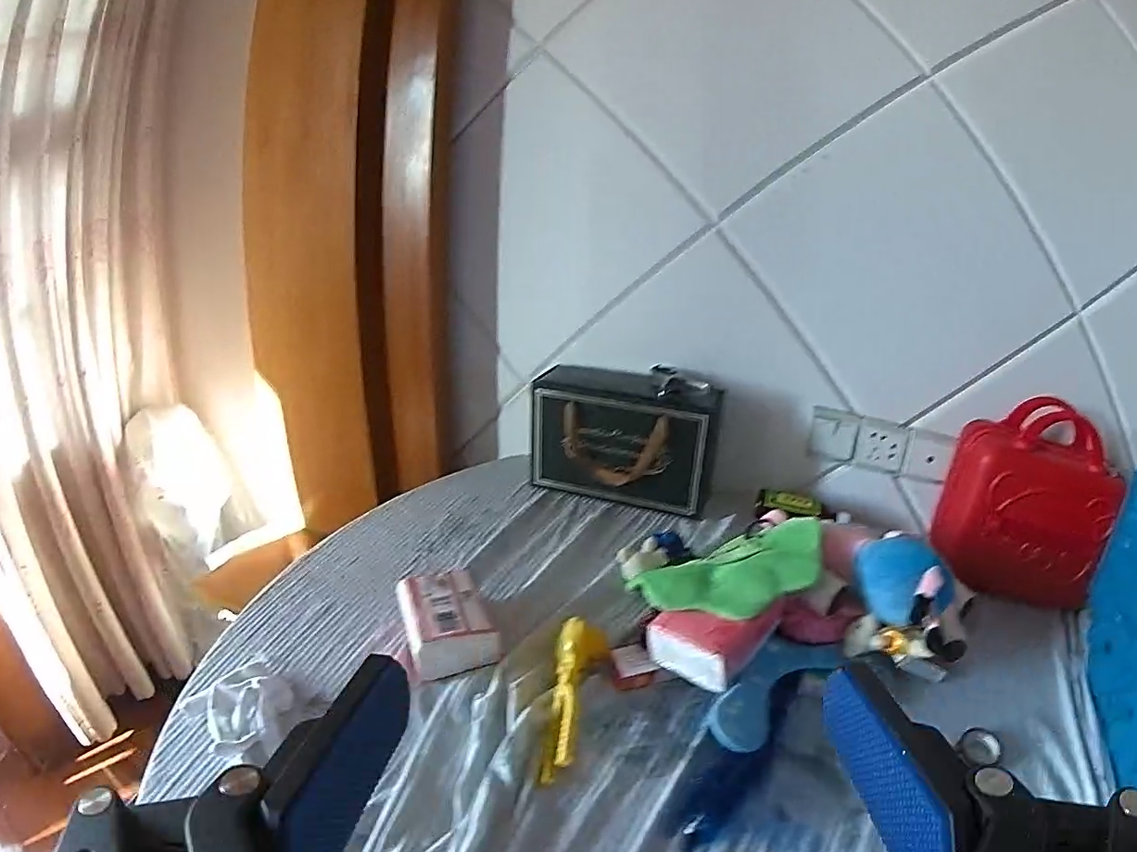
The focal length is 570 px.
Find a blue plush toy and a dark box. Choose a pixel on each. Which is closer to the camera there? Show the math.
Blue plush toy: pixel (897, 571), depth ≈ 54.7 cm
Dark box: pixel (624, 451), depth ≈ 81.5 cm
Comparison: 54.7 < 81.5
Closer: blue plush toy
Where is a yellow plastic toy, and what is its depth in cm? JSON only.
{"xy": [563, 701], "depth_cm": 51.1}
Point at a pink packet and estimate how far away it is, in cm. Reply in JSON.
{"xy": [448, 636], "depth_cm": 54.6}
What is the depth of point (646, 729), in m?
0.523
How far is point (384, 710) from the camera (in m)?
0.100
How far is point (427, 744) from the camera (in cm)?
47.5
